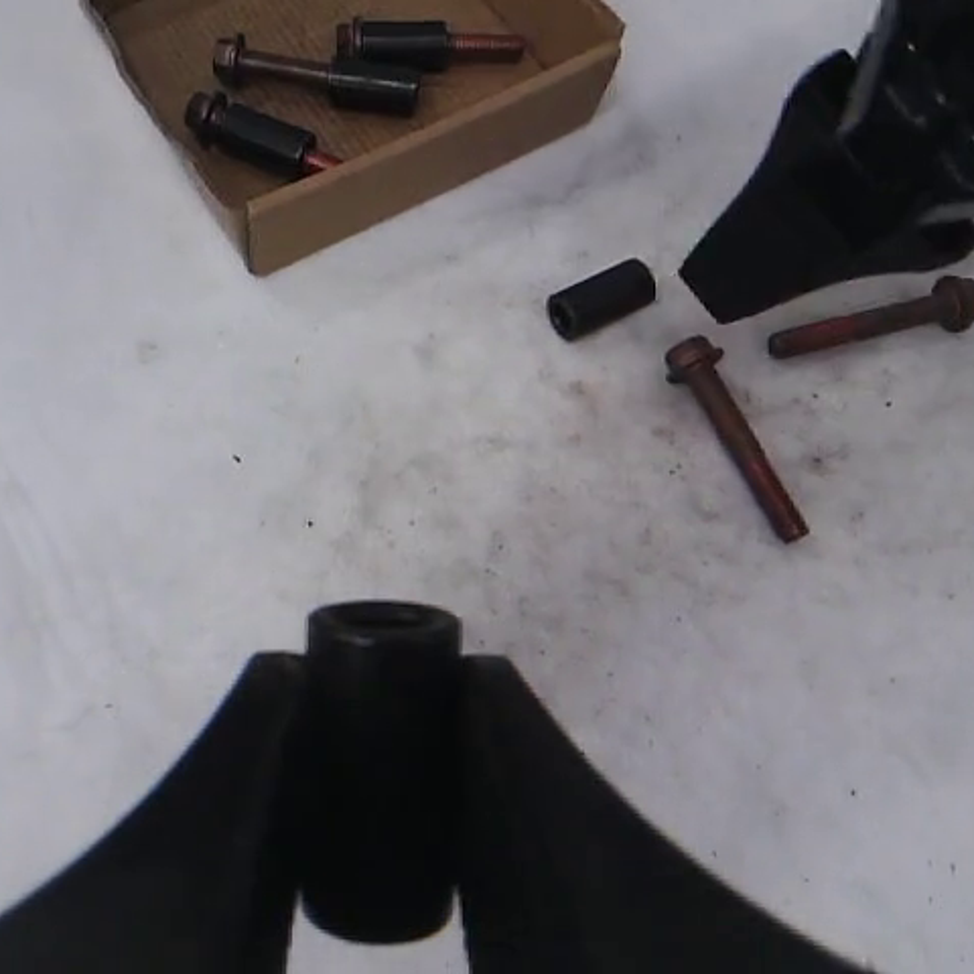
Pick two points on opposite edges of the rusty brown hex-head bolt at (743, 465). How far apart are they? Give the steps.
Real span ≈ 7.1 cm
Endpoints: (683, 341), (778, 536)
Apparent span = √((778 − 683)² + (536 − 341)²) = 217 px
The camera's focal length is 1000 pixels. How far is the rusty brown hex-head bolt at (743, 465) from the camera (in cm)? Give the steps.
Distance = focal length × real span ÷ apparent span = 1000 × 7.1 ÷ 217 = 32.7 cm
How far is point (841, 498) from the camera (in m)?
0.330
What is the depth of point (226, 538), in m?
0.321
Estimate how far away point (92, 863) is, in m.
0.073
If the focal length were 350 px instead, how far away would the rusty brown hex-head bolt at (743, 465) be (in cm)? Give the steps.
Distance = focal length × real span ÷ apparent span = 350 × 7.1 ÷ 217 = 11.5 cm
